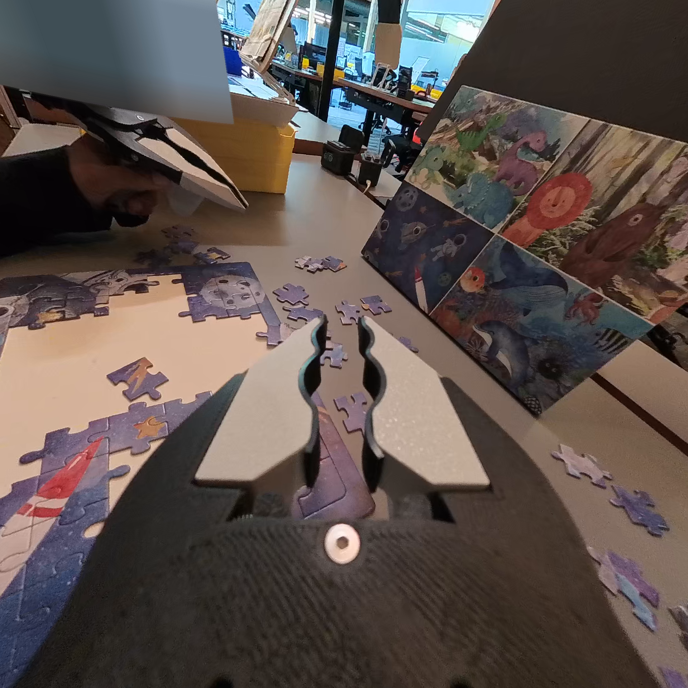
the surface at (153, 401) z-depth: 20.5 cm
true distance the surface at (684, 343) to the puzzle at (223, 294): 301.7 cm
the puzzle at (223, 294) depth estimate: 30.2 cm
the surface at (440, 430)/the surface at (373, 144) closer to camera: The surface at (440, 430)
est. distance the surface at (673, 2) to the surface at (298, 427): 44.7 cm
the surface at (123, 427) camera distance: 18.8 cm
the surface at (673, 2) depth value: 23.9 cm
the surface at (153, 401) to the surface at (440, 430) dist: 20.7 cm
